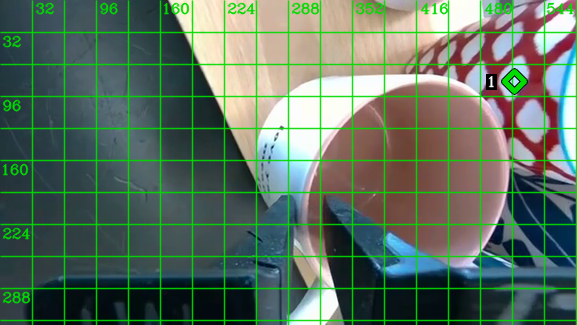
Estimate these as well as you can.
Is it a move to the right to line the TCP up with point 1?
Yep
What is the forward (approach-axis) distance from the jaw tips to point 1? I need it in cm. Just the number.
2.3
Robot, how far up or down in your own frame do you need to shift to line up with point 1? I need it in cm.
up 4.6
